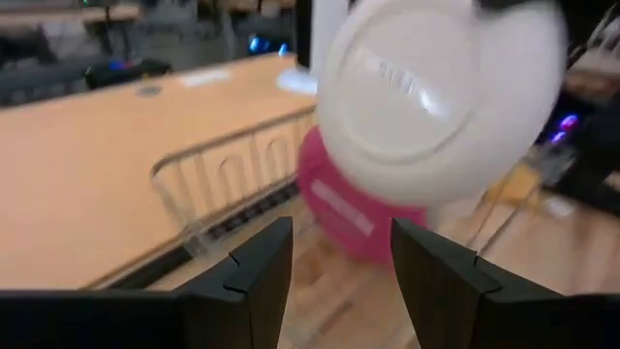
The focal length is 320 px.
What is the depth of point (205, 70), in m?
1.149
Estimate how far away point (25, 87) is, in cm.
184.3
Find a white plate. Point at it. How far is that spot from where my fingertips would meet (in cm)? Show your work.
Where the fingertips would meet: pixel (342, 232), depth ~ 11.0 cm
White plate: pixel (440, 81), depth ~ 20.9 cm
Forward = object depth - fingertip depth = 20.9 - 11.0 = 9.9 cm
Right of the fingertips ~ 7.5 cm
Down from the fingertips ~ -8.3 cm
Total distance = sqrt(forward**2 + right**2 + down**2) = sqrt(9.9**2 + 7.5**2 + (-8.3)**2) = 14.9 cm
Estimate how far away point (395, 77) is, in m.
0.227
